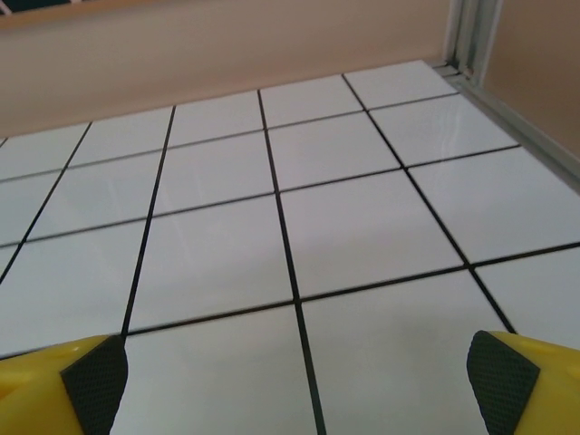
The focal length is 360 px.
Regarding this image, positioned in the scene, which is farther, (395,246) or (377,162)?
(377,162)

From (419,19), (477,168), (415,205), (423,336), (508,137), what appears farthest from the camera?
(419,19)

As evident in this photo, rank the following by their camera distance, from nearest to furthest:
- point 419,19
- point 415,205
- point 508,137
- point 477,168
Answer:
1. point 415,205
2. point 477,168
3. point 508,137
4. point 419,19

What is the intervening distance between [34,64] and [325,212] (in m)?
0.390

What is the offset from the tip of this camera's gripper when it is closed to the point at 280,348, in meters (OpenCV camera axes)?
(-0.007, 0.031, 0.090)

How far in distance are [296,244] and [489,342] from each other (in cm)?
15.8

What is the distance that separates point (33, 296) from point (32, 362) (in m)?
0.193

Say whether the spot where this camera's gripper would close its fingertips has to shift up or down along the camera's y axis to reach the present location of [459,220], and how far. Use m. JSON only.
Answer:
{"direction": "up", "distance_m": 0.035}

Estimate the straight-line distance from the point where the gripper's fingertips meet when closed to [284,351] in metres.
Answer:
0.094

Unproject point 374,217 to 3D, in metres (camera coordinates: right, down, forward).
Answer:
(0.058, -0.003, 0.243)

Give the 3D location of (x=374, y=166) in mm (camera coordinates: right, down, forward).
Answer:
(67, -44, 284)

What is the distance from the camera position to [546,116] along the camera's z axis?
1.109 ft

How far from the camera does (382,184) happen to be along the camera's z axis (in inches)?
10.51

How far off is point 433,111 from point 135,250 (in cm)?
28.5

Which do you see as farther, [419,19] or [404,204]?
[419,19]

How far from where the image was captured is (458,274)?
0.662 feet

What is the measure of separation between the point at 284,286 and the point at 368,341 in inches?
2.26

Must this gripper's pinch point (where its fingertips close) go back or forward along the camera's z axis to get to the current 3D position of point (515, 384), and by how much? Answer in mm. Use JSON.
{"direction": "back", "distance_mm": 18}

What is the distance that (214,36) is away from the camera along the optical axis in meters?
0.411

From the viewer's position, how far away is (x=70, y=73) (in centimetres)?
41.5

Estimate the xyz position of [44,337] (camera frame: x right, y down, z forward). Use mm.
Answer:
(-143, 68, 207)

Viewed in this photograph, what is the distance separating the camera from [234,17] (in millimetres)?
401

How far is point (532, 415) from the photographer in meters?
0.070

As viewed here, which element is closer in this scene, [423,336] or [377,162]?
[423,336]

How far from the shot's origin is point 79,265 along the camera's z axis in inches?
9.71

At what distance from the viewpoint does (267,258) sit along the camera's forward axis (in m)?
0.229

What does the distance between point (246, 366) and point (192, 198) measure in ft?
0.497
